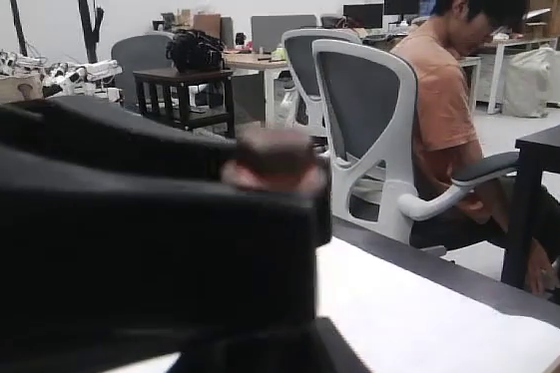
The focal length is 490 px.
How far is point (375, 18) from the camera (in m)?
5.489
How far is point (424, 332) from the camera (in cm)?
53.8
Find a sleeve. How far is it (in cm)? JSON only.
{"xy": [446, 127], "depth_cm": 135.7}
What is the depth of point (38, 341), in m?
0.085
